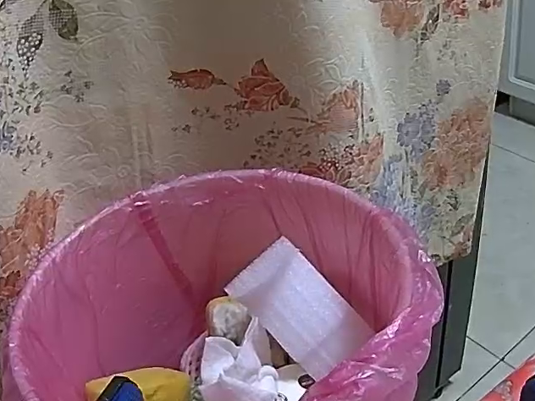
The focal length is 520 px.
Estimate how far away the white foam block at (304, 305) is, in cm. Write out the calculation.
Physical span: about 5.0 cm
Edge pixels: (272, 336), (328, 283)
Span in pixels = sqrt((328 - 272)^2 + (336 - 283)^2) = 77 px
Distance = focal length * physical span / span in pixels = 520 * 5.0 / 77 = 33.8 cm
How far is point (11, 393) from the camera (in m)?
0.218
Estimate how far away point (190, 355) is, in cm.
40.6
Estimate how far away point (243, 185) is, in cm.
36.7
